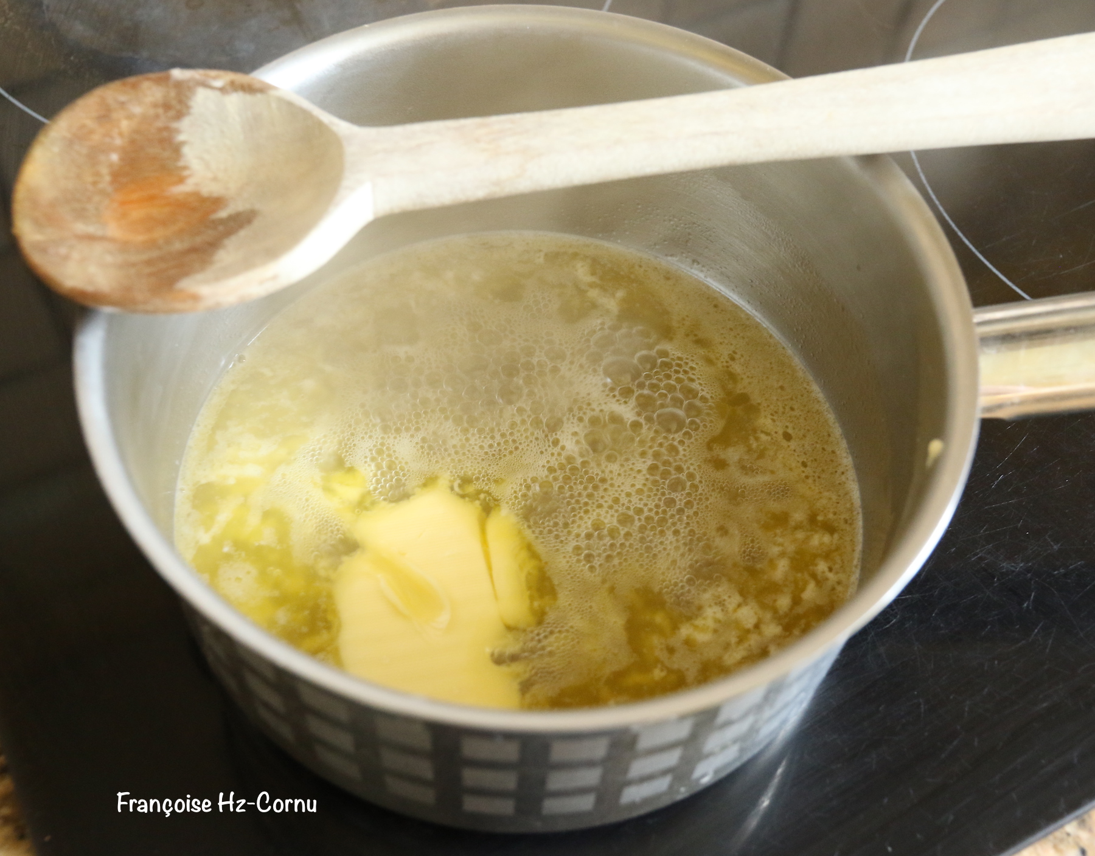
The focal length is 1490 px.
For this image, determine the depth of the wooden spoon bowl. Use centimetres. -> 26.8
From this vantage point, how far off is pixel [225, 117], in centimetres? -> 27.6
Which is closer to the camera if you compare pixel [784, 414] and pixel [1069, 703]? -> pixel [1069, 703]
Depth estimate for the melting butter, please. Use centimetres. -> 29.3
